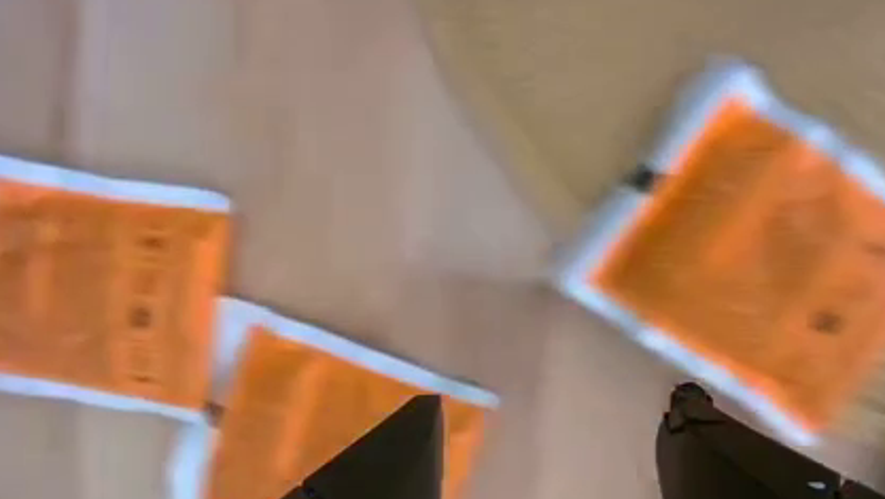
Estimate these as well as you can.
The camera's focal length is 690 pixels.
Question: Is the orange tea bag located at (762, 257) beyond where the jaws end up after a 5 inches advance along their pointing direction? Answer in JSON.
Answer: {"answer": false}

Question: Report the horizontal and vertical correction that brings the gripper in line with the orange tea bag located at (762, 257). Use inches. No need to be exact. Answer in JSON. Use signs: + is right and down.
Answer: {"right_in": 2, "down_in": 0}

